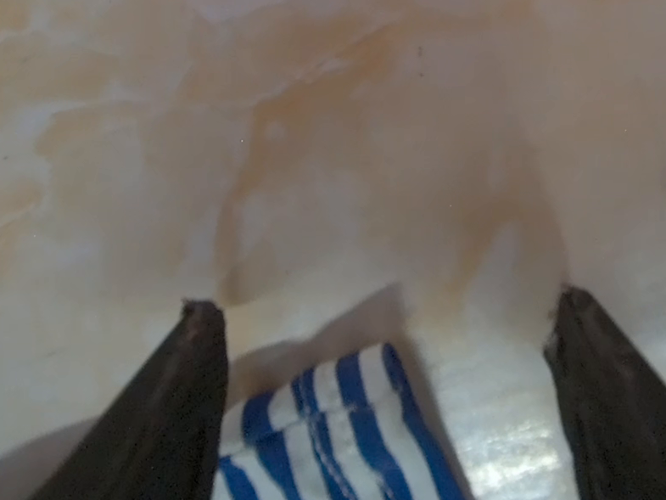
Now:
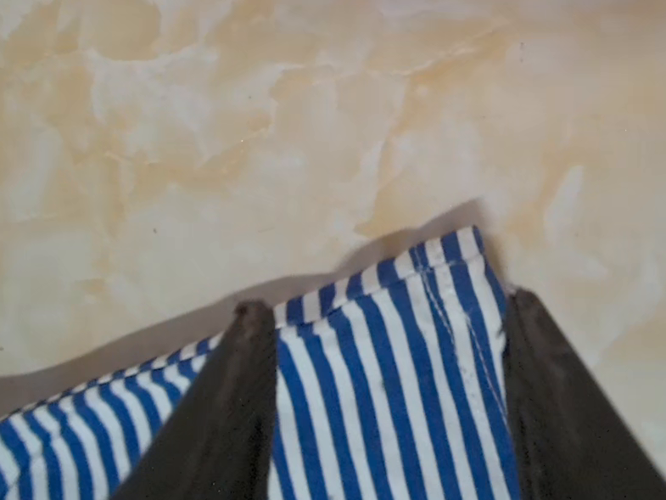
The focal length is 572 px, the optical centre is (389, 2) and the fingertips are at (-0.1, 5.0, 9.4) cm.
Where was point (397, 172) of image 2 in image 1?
[244, 254]
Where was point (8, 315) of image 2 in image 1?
out of view
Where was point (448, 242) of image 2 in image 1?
[346, 373]
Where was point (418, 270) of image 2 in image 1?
[304, 415]
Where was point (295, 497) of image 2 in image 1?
out of view
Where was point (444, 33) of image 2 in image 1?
[301, 40]
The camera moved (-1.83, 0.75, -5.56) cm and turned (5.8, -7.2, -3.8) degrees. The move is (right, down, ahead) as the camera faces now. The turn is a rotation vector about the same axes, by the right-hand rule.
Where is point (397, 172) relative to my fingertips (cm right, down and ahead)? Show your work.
Match in image 1: (244, 254)
Lens distortion: small
With the camera's turn undone = (244, 254) rotated by (-5.8, 7.2, 3.8) degrees = (295, 311)
Disparity in y = 311 - 172 = 139 px
Pixels from centre = 311 - 2 = 309 px
Depth = (focal length * move down - pixels from centre * move ahead) / disparity = (572 * 0.75 - 309 * (-5.56)) / 139 = (429 - (-1718.04)) / 139 = 2147.04 / 139 = 15.4 cm
Right of the camera ≈ 0.2 cm
Down from the camera ≈ 4.3 cm
From the fingertips = (right, down, depth) - fingertips = (0.2, 4.3, 15.4) - (-0.1, 5.0, 9.4) = (0.3, -0.7, 6.0) cm
Would the fingertips close on that exact spot? no
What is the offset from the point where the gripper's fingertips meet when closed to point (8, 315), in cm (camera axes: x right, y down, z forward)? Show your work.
Match in image 1: out of view, so can't triangulate
Depth by eye ≈ 18.0 cm
Right of the camera ≈ -12.0 cm
Down from the camera ≈ 9.3 cm
From the fingertips = (right, down, depth) - fingertips = (-12.0, 9.3, 18.0) - (-0.1, 5.0, 9.4) = (-11.9, 4.3, 8.6) cm
Would the fingertips close on that exact spot? no
